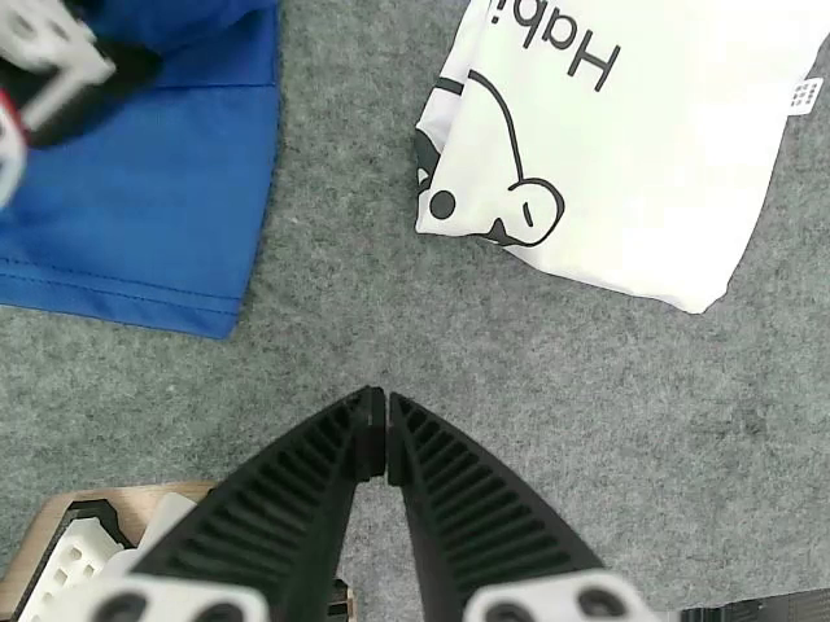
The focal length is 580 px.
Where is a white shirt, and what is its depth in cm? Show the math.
Position in the image: (624, 141)
Endpoints: (446, 60), (773, 163)
Span in pixels = sqrt((773 - 446)^2 + (163 - 60)^2) = 343 px
Physical span: about 14.0 cm
Distance = focal length * physical span / span in pixels = 580 * 14.0 / 343 = 23.7 cm
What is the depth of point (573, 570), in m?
0.08
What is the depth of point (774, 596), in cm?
32.5
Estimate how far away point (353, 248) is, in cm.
24.7
